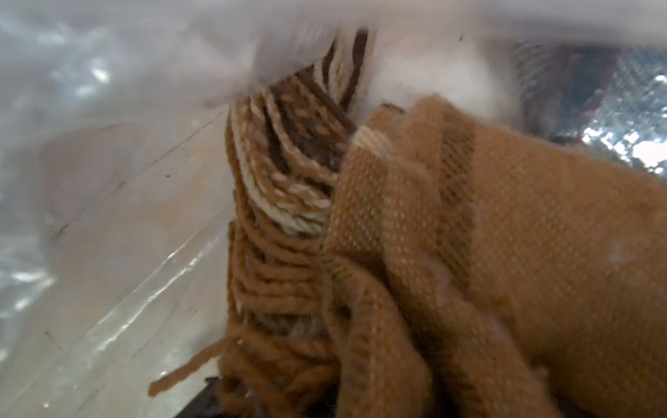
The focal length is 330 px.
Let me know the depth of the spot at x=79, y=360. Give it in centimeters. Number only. 13.6
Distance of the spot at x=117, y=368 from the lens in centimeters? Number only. 13.2
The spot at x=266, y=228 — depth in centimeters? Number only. 10.1
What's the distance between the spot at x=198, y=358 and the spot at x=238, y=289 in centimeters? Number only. 4.9
